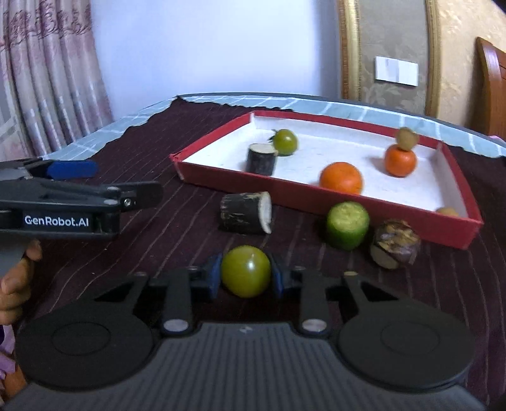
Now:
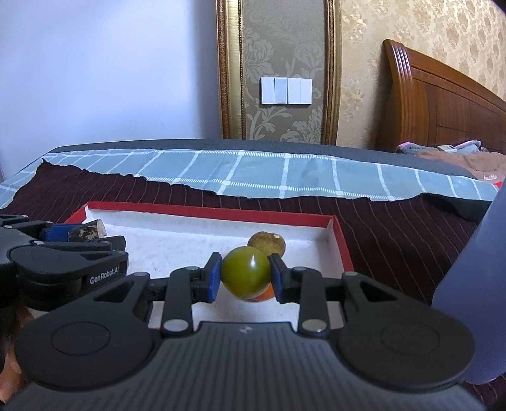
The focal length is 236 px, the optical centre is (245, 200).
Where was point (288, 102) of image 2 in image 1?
[397, 81]
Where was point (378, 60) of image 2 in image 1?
[471, 56]
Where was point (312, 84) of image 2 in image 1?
[418, 68]
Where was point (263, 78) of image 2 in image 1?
[378, 57]
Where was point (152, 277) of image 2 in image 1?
[317, 157]
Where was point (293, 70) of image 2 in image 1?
[401, 54]
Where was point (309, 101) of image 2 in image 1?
[415, 83]
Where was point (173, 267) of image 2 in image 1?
[333, 154]
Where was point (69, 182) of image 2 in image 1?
[212, 110]
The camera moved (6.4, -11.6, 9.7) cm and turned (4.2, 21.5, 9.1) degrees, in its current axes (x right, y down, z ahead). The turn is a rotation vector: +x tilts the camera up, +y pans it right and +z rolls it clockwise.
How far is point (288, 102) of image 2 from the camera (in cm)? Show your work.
Match in image 1: (397, 81)
Lens distortion: too large to triangulate
Depth by eye ≈ 72.4 cm
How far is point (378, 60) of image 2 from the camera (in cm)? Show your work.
Match in image 1: (471, 56)
Lens distortion: too large to triangulate
Depth by eye ≈ 70.3 cm
